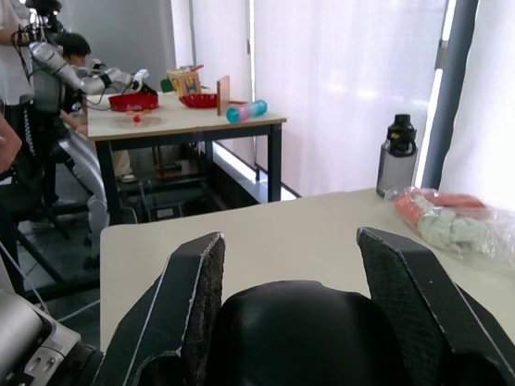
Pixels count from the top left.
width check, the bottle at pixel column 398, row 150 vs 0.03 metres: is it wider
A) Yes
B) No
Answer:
A
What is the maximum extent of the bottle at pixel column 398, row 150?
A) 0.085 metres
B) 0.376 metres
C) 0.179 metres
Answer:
C
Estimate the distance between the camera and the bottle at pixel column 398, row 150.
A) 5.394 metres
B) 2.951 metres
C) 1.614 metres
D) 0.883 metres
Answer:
D
